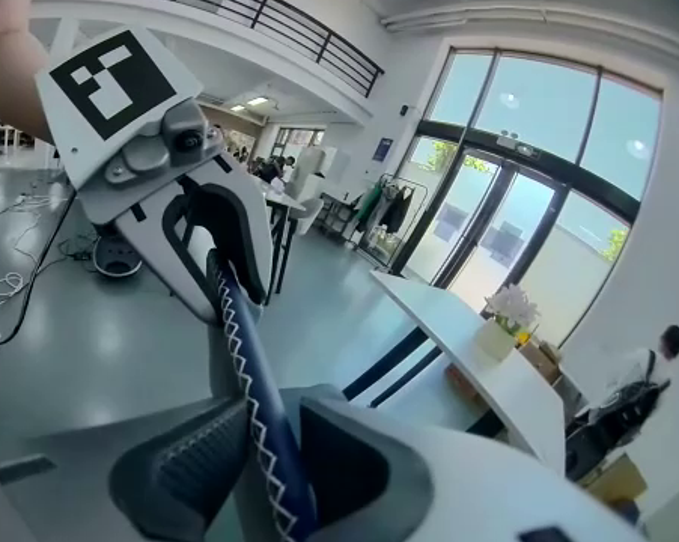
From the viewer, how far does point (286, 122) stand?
5152mm

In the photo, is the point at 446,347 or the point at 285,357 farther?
the point at 285,357

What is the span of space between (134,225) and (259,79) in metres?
5.140

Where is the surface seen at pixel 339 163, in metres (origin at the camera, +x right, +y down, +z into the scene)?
(0.068, -2.250, 4.640)

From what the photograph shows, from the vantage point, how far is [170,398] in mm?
697

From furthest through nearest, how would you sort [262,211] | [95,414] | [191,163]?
1. [95,414]
2. [262,211]
3. [191,163]

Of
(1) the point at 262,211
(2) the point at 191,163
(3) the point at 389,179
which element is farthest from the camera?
(3) the point at 389,179

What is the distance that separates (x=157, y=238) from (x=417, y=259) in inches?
156.13

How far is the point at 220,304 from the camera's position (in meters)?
0.128

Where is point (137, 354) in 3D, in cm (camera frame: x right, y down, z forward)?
(-91.7, 38.9, 74.4)

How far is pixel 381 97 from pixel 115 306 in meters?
5.303

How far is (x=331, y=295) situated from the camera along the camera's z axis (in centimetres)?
231.5

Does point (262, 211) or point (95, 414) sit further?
point (95, 414)

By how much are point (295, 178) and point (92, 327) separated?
16.894ft

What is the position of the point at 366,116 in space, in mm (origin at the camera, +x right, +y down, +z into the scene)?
(669, -3076, 4250)

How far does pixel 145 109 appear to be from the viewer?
0.273ft

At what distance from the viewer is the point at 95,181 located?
8.2 centimetres

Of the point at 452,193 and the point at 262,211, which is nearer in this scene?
the point at 262,211

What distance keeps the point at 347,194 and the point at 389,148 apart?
3.867 feet

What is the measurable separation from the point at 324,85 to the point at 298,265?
3.391 metres

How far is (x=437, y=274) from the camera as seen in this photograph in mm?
3516

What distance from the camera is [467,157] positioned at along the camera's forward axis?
332.4 cm

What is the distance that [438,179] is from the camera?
3629 mm
